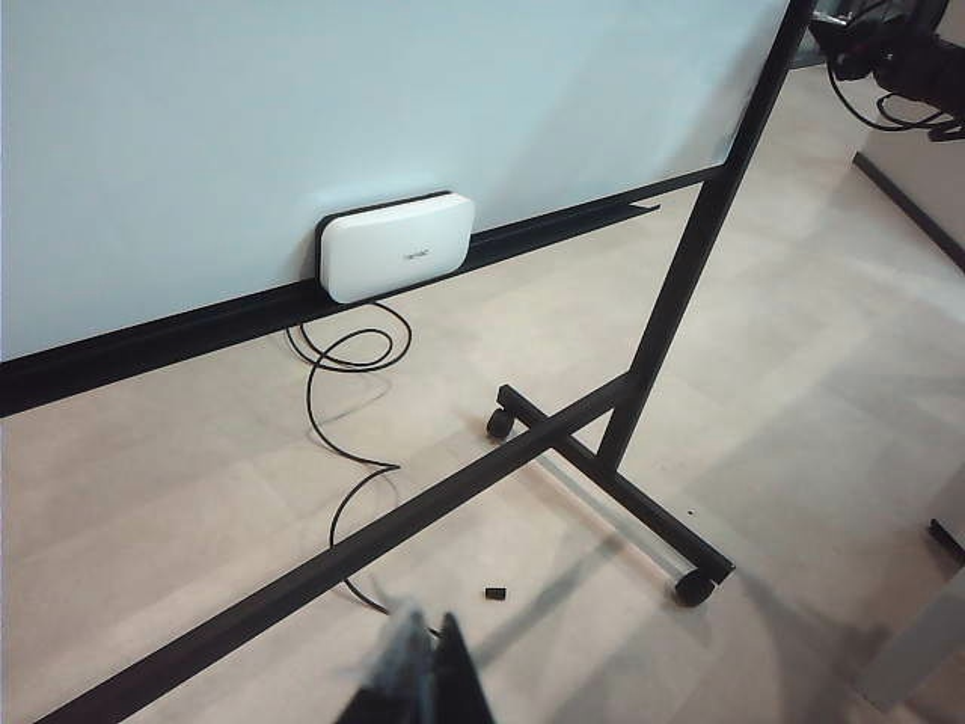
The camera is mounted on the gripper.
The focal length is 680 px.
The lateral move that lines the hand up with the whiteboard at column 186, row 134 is 6.2 inches left.
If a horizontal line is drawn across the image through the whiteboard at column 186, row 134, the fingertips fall below it.
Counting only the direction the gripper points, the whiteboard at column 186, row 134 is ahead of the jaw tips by 12.3 inches.
